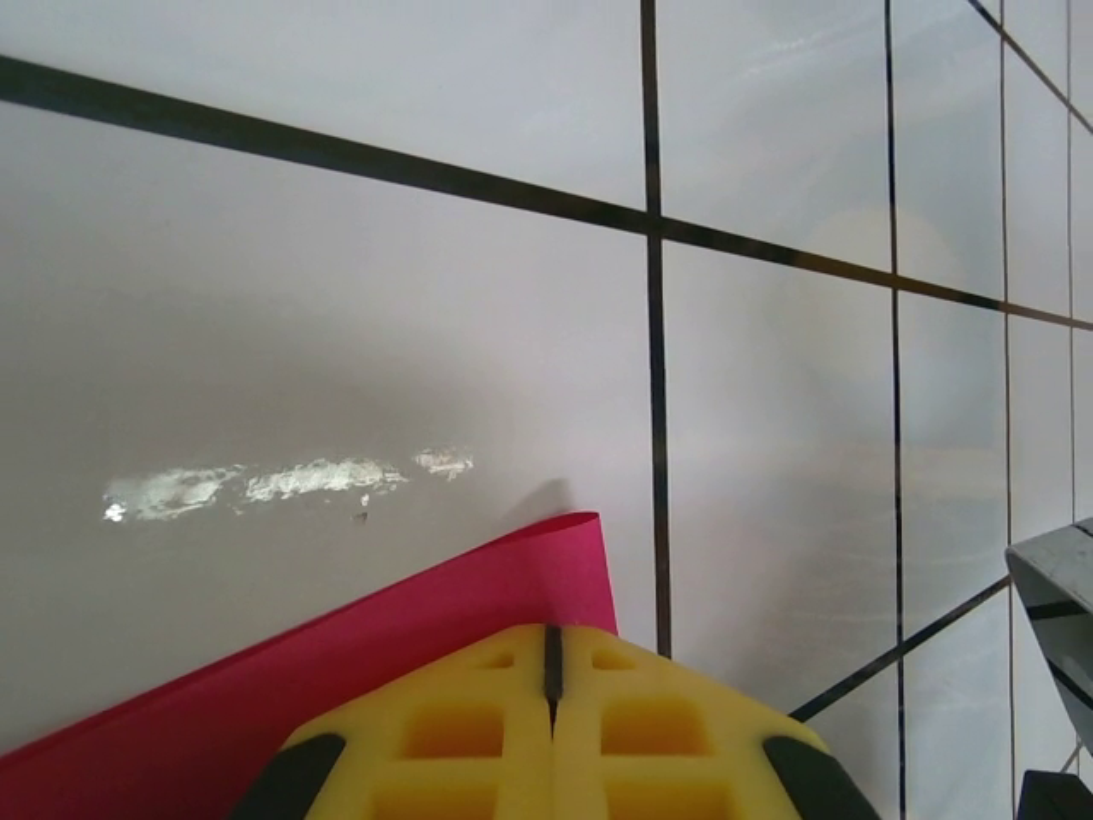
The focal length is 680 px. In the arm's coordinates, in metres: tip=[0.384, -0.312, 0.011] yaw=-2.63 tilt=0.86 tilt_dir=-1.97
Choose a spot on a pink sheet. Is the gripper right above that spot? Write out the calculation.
Pink sheet: pixel (176, 752)
Going straight down, the gripper lands at: (531, 651)
Gap right in the picture: about -0.046 m
Gap up in the picture: about 0.000 m
Picture right, in the arm's axes = (cos(yaw), sin(yaw)) = (cos(-2.63), sin(-2.63)) = (-0.872, -0.490)
Picture up, in the arm's axes = (-sin(yaw), cos(yaw)) = (0.490, -0.872)
Move = gap right * picture right + gap up * picture up = -0.046 * (-0.872, -0.490) + 0.000 * (0.490, -0.872) = (0.040, 0.023) m
Target = tip + move = (0.384, -0.312) + (0.040, 0.023) = (0.424, -0.289) m
Distance to move = sqrt(0.040^2 + 0.023^2) = 0.046 m
Lined up (within 0.02 m)? 0.046 >= 0.02, so no
